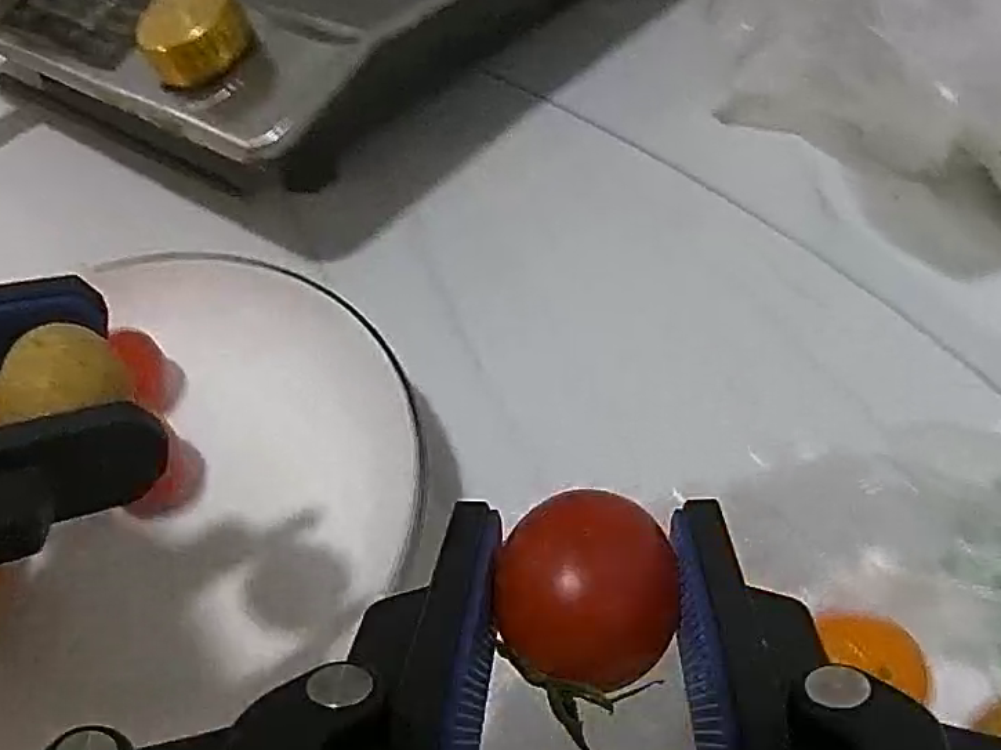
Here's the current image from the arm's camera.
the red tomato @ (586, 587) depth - 10.2 cm
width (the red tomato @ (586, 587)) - 2.6 cm
